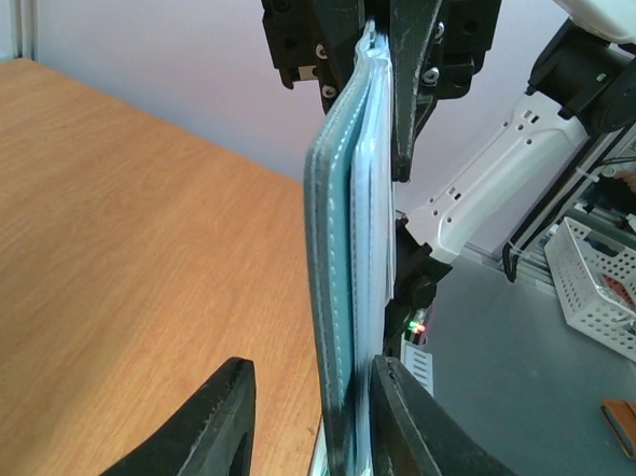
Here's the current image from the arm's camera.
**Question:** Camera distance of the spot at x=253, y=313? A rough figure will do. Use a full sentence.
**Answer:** By my estimate, the spot at x=253, y=313 is 0.51 meters from the camera.

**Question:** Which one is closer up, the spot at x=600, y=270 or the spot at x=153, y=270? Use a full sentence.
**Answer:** The spot at x=600, y=270 and the spot at x=153, y=270 differ in depth, and the closer of them is the spot at x=153, y=270.

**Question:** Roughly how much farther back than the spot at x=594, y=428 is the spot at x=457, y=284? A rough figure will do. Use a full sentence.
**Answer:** Subtracting the depth of the spot at x=594, y=428 from that of the spot at x=457, y=284 gives 0.14 meters.

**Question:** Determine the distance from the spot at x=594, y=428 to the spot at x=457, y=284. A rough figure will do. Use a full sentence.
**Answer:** The Euclidean distance from the spot at x=594, y=428 to the spot at x=457, y=284 measures 0.27 meters.

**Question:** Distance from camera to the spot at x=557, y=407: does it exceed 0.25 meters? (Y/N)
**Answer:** Y

